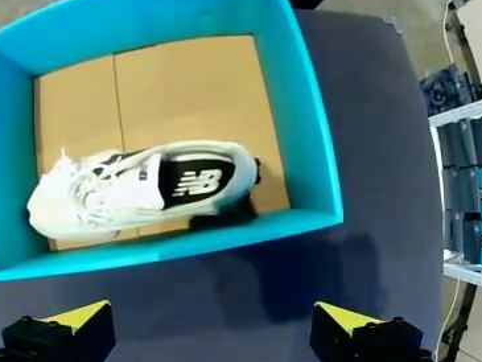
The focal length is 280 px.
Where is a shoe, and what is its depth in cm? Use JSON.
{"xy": [99, 194], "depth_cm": 27.1}
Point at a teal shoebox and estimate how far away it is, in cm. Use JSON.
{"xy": [211, 0], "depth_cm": 27.8}
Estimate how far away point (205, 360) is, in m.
0.377
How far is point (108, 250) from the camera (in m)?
0.290
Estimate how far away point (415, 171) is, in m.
0.385
